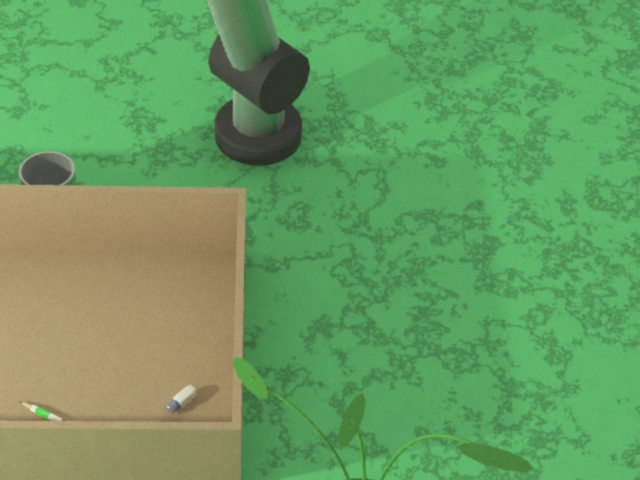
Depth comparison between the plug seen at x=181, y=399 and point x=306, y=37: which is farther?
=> Point x=306, y=37
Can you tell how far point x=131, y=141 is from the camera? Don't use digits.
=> Seven feet
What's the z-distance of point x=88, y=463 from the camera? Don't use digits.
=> Six feet
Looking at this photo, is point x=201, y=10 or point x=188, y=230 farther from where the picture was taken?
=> Point x=201, y=10
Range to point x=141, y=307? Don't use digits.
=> Six feet
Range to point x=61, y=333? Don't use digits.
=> Six feet
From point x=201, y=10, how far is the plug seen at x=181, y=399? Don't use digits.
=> Three feet
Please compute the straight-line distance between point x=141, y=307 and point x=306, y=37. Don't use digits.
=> Two feet
